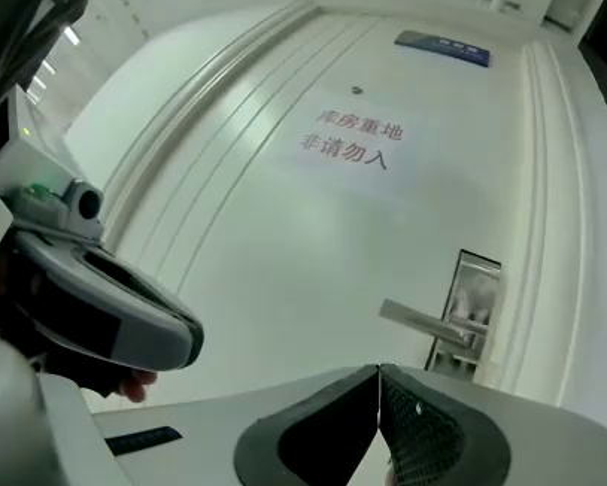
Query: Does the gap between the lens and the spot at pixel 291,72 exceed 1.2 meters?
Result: no
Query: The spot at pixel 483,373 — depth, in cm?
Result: 19.3
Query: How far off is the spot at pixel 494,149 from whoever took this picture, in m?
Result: 0.286
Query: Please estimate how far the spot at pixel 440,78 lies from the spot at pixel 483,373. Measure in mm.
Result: 567
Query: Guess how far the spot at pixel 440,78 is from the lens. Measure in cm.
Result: 36.8
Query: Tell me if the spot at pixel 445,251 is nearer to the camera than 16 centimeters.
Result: no
